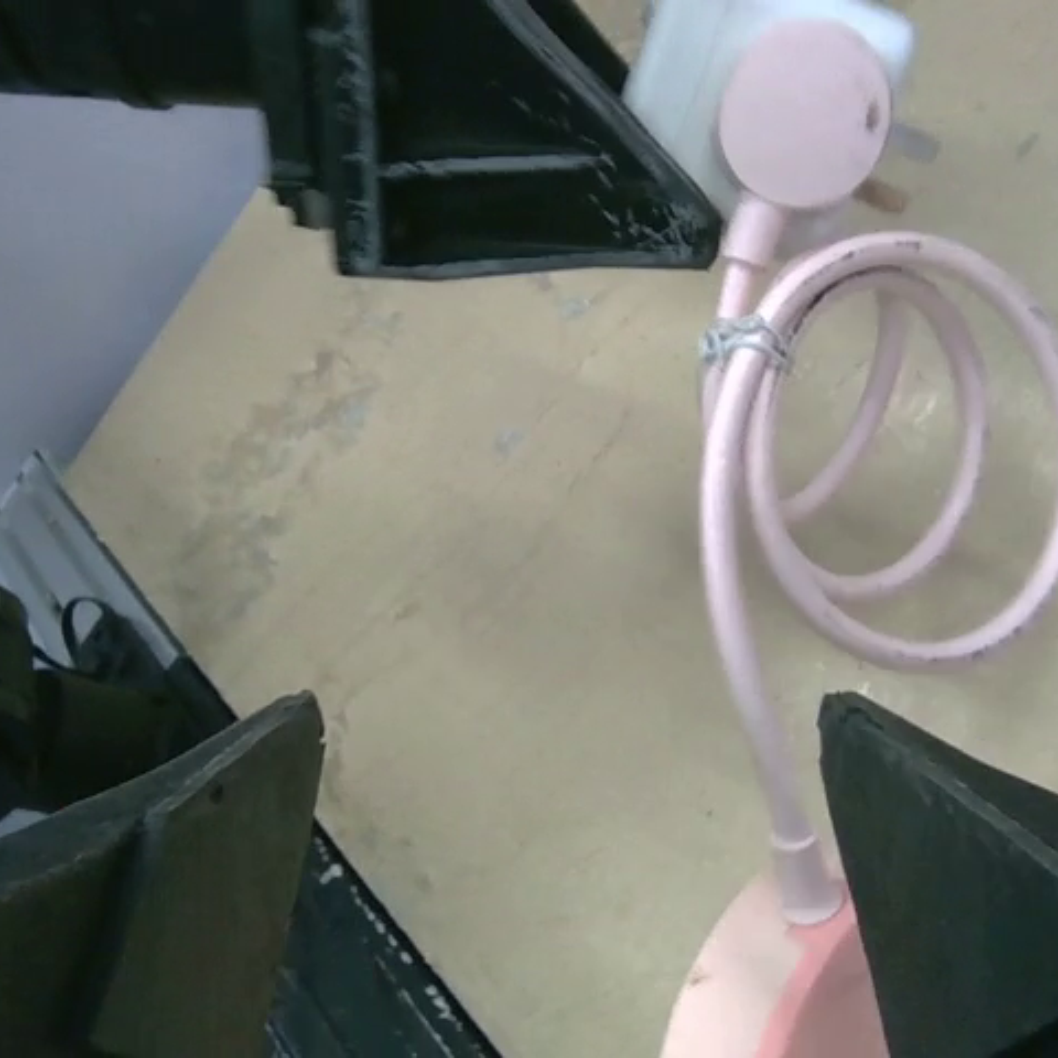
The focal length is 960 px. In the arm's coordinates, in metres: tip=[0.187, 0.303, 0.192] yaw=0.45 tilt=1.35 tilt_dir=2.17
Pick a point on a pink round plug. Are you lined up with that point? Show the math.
Pink round plug: at (803, 122)
Going straight down, the gripper lands at: (899, 871)
Error right in the image ≈ 0.046 m (measured in the arm's xy plane; from this camera angle, the point appears left of the landing spot)
Error up in the image ≈ 0.122 m
Image right, in the arm's axes = (cos(yaw), sin(yaw)) = (cos(0.45), sin(0.45)) = (0.900, 0.435)
Image up, in the arm's axes = (-sin(yaw), cos(yaw)) = (-0.435, 0.900)
Move = error right × image right + error up × image up = 0.046 × (0.900, 0.435) + 0.122 × (-0.435, 0.900) = (-0.012, 0.130) m
Target = tip + move = (0.187, 0.303) + (-0.012, 0.130) = (0.175, 0.433) m
Distance to move = √((-0.012)² + 0.130²) = 0.131 m
Lined up (within 0.02 m)? 0.131 ≥ 0.02, so no
